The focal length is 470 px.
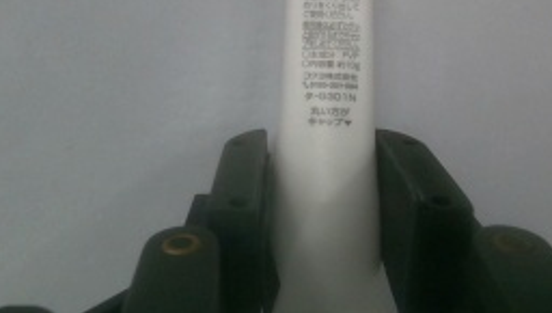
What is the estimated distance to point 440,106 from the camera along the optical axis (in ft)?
0.437

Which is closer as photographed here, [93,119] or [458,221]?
[458,221]

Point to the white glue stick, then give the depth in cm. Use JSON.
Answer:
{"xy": [328, 98], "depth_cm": 9.8}

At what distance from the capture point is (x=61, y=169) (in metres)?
0.128

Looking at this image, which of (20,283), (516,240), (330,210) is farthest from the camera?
(20,283)

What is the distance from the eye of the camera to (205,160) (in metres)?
0.130

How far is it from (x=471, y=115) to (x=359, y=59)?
5.2 cm

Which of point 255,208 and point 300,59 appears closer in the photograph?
point 255,208

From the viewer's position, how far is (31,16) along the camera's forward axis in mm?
133

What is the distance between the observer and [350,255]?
0.304 feet

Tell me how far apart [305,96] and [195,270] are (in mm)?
46

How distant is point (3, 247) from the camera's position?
12.4cm

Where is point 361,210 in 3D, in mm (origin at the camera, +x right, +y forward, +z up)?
(17, 95, -11)

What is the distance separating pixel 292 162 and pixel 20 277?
81 mm

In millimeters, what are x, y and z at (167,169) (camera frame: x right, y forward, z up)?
(-30, 129, -3)

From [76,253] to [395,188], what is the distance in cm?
8.7

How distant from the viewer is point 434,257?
0.077m

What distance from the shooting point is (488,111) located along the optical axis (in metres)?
0.133
